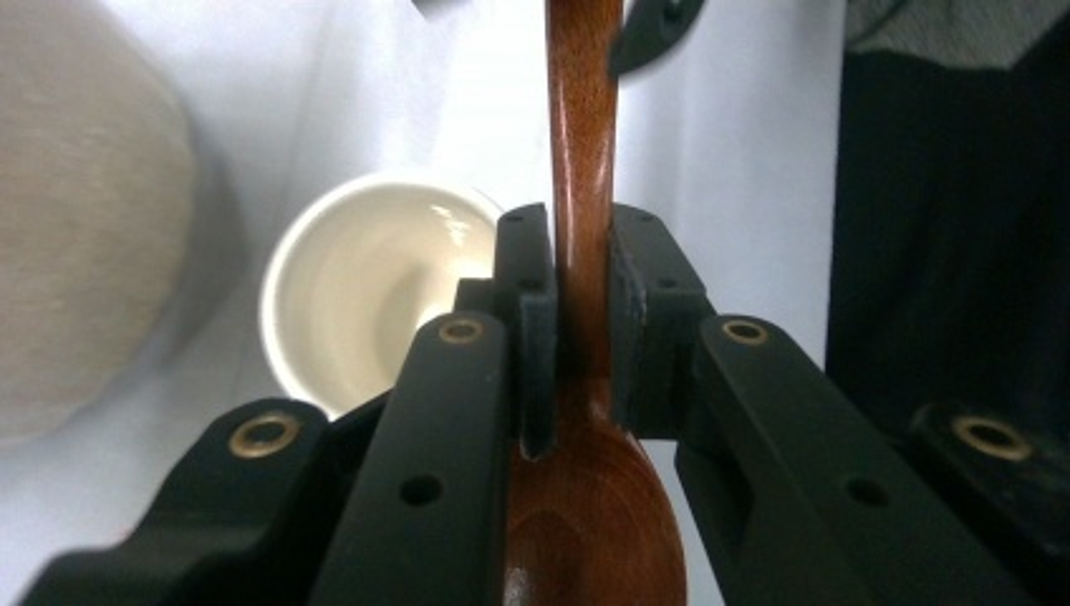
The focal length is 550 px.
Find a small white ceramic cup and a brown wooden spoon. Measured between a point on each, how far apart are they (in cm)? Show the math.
Small white ceramic cup: at (359, 286), depth: about 15.9 cm
Brown wooden spoon: at (581, 190), depth: about 9.6 cm
Offset in the image plane: about 6.1 cm
Depth offset = 15.9 - 9.6 = 6.3 cm
Straight-line distance = sqrt(offset in the image plane^2 + depth offset^2) = sqrt(6.1^2 + 6.3^2) = 8.8 cm
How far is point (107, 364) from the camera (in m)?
0.164
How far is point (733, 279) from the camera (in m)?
0.192
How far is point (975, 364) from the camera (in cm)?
26.5
